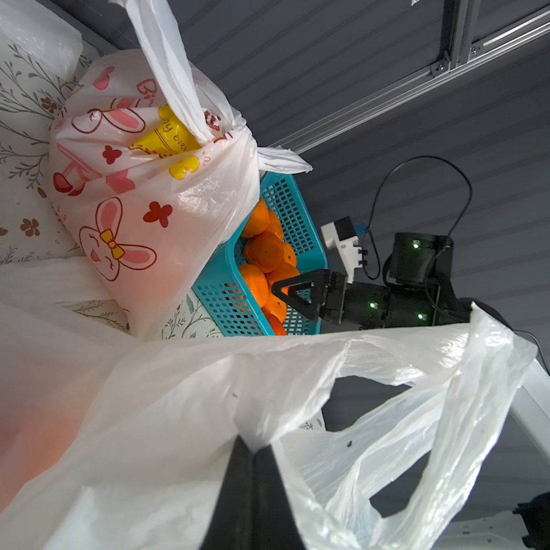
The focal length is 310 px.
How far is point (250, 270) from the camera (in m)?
0.487
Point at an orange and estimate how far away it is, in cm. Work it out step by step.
Position in the image: (255, 273)
Opposite edges: (247, 264), (266, 301)
Span in pixels = √((266 − 247)² + (301 − 264)²) = 42 px
True span ≈ 6.7 cm
Distance from the camera = focal length × true span ÷ span in pixels = 310 × 6.7 ÷ 42 = 49.5 cm
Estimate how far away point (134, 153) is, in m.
0.283
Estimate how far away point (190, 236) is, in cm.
29.4
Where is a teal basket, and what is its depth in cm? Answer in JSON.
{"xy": [221, 289], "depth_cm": 40.0}
